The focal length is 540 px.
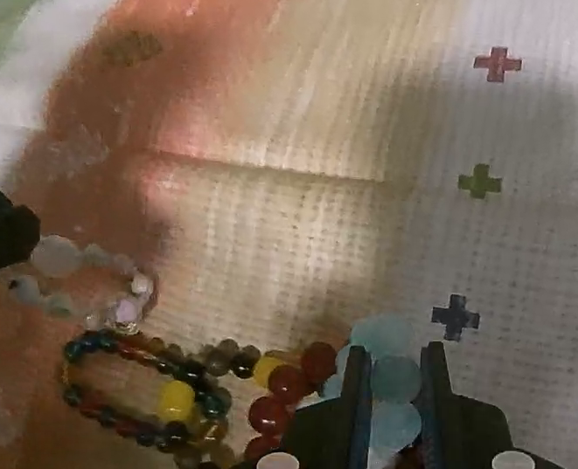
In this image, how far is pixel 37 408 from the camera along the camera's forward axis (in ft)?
0.675

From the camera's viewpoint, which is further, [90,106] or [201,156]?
[90,106]

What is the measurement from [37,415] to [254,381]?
10.2cm

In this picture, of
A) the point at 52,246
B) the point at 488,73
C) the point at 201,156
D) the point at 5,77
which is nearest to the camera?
the point at 52,246

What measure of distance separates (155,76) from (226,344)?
0.143 metres

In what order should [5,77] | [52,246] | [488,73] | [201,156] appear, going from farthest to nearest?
[5,77] > [201,156] > [488,73] > [52,246]

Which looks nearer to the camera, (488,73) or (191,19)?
(488,73)

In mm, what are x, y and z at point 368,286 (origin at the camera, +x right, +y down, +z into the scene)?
(28, 18, 187)

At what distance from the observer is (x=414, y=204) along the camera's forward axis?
0.193 meters

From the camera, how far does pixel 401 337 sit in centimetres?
13.9

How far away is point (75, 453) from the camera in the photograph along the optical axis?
0.638 ft

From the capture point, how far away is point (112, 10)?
0.297 metres

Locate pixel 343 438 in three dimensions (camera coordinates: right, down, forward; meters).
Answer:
(0.008, 0.035, 0.086)

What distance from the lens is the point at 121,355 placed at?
20.6 cm

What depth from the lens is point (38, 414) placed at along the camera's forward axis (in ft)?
0.671

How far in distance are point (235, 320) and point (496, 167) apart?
113 millimetres

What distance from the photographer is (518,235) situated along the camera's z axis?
17.5cm

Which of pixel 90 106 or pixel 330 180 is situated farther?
pixel 90 106

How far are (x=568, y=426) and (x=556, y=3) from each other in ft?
0.610

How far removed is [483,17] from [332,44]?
2.76 inches

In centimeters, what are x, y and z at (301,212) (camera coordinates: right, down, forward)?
(0.5, -0.8, 20.5)

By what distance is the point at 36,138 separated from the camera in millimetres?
269

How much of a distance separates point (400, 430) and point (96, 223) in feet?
0.552
